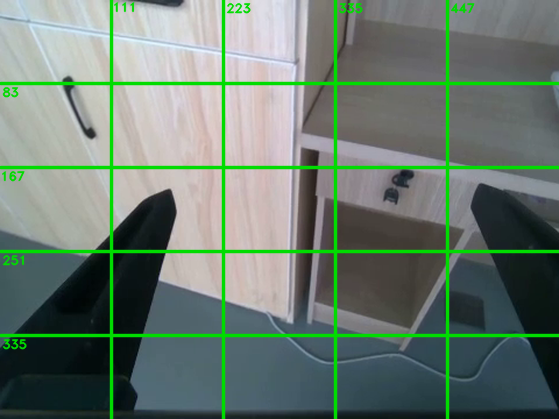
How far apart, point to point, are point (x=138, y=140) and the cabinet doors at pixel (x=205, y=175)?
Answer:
~14.2 cm
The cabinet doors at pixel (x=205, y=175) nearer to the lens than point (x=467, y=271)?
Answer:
yes
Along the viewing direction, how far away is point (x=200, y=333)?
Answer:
~111.0 cm
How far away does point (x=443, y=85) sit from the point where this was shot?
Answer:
~70.7 cm
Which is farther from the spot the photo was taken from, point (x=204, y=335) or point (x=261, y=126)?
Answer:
point (x=204, y=335)
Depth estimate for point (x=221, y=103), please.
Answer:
~61.2 cm
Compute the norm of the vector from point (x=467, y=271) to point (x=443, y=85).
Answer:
~73.2 cm
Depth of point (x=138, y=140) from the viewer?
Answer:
~73.2 cm
